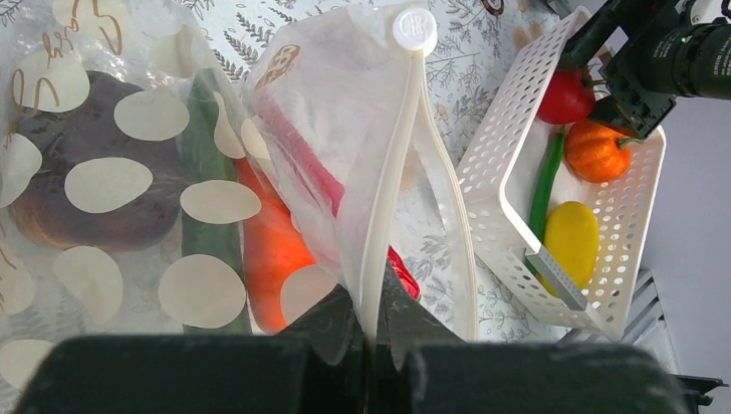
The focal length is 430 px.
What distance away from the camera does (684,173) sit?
567mm

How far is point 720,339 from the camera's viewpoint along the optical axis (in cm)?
58.3

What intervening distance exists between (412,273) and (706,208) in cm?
45.7

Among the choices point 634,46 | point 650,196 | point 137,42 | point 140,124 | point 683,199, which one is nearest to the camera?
point 140,124

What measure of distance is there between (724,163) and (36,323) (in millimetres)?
707

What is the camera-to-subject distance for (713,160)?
21.19 inches

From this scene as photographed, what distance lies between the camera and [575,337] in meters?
0.489

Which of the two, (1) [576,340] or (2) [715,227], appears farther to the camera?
(2) [715,227]

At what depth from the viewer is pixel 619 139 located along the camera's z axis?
0.501m

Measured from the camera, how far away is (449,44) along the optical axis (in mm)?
452

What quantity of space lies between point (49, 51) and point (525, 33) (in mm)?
496

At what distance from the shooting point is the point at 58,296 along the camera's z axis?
22.7cm

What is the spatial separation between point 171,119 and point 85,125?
46mm

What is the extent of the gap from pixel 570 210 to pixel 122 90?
432 mm

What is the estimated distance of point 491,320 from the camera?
1.367 ft

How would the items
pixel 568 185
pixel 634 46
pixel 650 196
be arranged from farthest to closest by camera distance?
pixel 568 185 > pixel 650 196 > pixel 634 46

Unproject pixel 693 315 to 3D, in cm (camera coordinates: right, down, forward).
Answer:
(47.2, 15.6, 60.0)

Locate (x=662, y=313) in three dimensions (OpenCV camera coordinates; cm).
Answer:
(44.6, 15.9, 62.8)

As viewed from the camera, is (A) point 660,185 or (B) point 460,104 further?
(A) point 660,185

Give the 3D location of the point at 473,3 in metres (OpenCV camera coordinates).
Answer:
(0.123, -0.231, 0.488)

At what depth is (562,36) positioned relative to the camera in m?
0.446

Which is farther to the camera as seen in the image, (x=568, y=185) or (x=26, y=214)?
(x=568, y=185)
